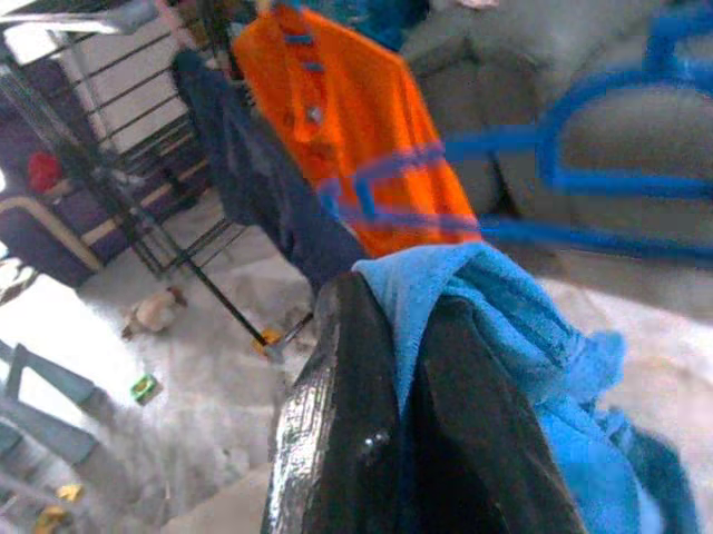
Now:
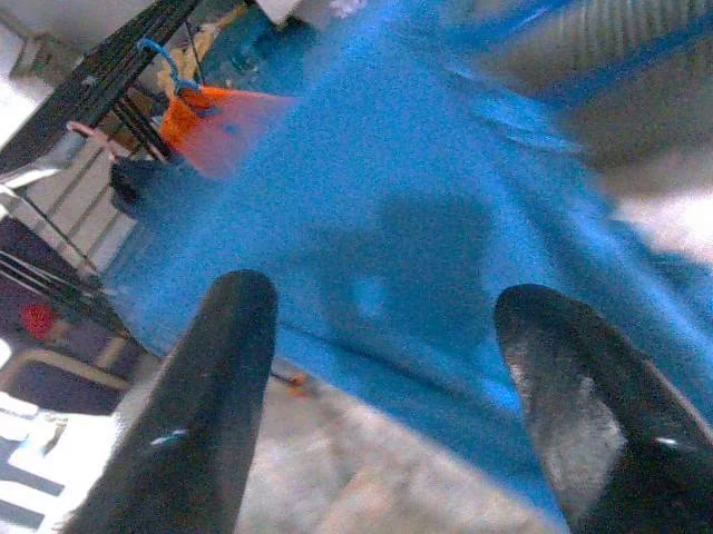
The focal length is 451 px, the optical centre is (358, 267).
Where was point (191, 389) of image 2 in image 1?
on the gripper
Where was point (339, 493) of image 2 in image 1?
[261, 464]
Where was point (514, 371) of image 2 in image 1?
on the gripper
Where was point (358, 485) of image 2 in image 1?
hidden
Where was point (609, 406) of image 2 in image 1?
on the gripper
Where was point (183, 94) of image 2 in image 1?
[279, 10]
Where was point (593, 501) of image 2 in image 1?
on the gripper
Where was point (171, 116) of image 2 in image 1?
[255, 28]
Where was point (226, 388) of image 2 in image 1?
on the gripper
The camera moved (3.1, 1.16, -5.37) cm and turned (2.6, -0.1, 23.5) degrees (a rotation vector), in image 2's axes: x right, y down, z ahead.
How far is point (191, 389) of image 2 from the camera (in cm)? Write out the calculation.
Same point in image 1: it moves with the camera, so can't triangulate
Depth ≈ 6.3 cm
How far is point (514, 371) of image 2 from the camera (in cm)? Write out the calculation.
Same point in image 1: it moves with the camera, so can't triangulate
Depth ≈ 9.4 cm
